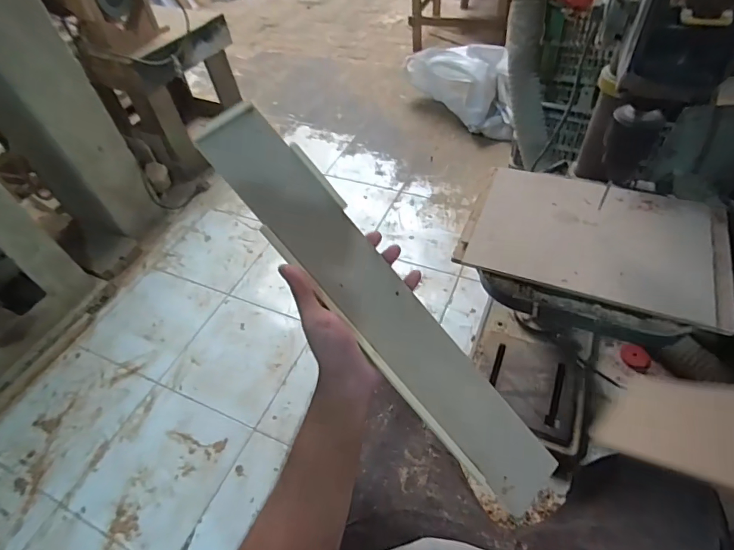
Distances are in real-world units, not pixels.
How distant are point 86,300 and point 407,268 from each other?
0.94m

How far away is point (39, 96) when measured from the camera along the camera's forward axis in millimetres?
1080

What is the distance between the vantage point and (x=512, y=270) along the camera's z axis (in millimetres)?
534

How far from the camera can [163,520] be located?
0.87 metres

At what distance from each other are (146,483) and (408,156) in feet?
4.30

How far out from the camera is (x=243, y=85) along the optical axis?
2.04 m

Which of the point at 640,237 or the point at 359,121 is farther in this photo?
the point at 359,121

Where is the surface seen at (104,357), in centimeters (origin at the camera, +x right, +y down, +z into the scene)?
(-70.2, 22.1, 113.3)

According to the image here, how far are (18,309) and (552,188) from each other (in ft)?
4.21

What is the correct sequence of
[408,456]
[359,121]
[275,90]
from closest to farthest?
[408,456] < [359,121] < [275,90]

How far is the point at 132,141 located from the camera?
1.35 m

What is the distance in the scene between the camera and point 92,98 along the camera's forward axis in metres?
1.18

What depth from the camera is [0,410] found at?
1.05m

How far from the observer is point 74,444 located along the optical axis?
982 millimetres

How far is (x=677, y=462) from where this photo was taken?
297mm

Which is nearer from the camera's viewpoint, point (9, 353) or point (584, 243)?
point (584, 243)

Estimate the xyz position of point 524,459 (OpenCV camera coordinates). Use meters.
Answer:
(0.149, 0.175, 0.402)

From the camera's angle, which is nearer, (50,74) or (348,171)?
(50,74)

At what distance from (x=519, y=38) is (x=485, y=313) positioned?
2.153 feet

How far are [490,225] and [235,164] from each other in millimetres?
357

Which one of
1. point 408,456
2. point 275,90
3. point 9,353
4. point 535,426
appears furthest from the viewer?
point 275,90

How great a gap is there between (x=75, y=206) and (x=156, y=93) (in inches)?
19.66

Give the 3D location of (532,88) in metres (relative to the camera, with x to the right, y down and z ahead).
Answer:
(0.399, -0.450, 1.021)
